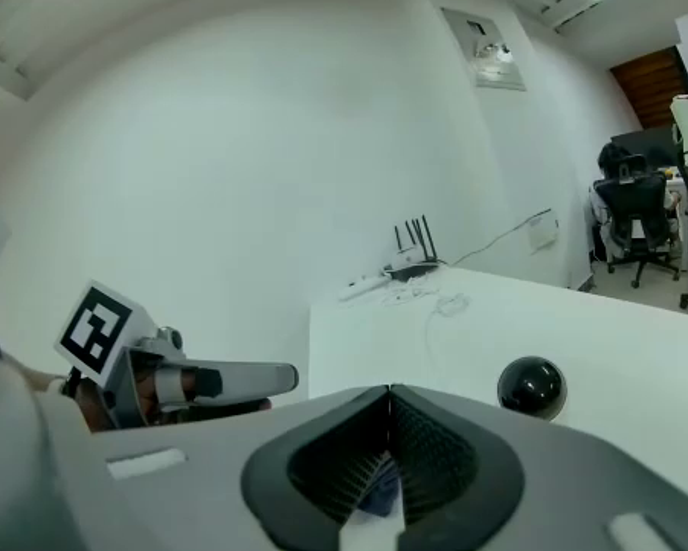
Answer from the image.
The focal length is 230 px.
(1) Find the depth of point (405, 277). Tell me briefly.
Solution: Around 0.895 m.
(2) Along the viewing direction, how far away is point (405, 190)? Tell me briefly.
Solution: Somewhere near 1.089 m.
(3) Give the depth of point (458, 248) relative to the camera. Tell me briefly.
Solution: Approximately 1.165 m.
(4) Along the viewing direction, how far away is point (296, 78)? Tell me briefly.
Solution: The camera is 0.934 m from point (296, 78).
